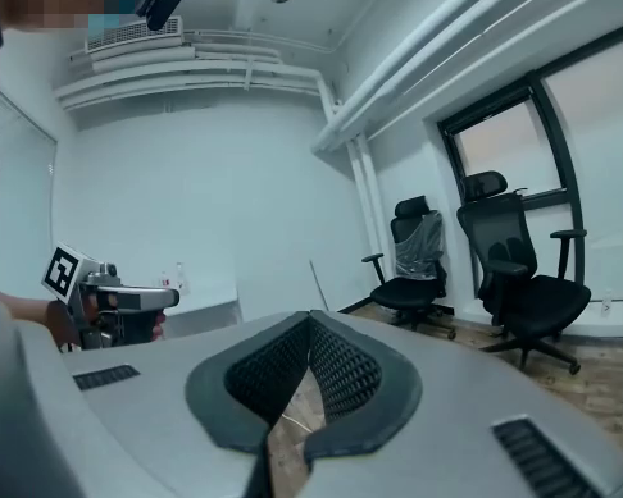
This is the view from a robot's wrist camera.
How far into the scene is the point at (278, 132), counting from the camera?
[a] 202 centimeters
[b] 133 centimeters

[a]

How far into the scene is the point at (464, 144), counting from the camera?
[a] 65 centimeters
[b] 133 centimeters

[b]

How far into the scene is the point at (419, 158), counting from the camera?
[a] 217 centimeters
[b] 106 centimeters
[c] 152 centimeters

[c]

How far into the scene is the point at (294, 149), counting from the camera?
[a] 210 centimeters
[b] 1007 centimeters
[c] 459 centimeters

[a]

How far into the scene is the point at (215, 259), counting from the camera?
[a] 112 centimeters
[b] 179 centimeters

[b]

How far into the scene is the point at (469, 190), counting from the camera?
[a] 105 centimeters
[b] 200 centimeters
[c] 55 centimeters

[a]

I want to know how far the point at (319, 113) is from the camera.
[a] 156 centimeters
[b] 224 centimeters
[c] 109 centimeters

[b]

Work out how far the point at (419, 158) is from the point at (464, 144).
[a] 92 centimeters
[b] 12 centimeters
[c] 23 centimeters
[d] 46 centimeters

[d]

